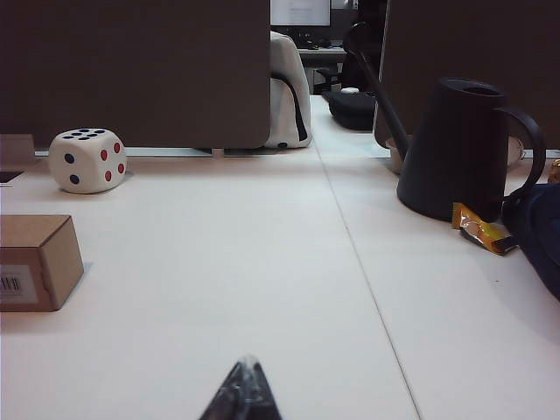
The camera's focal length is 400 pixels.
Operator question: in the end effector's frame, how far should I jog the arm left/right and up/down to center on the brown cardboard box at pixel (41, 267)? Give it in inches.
You'd move 8 in left and 6 in down.

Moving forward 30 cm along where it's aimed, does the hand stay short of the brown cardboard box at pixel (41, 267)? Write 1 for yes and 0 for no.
0

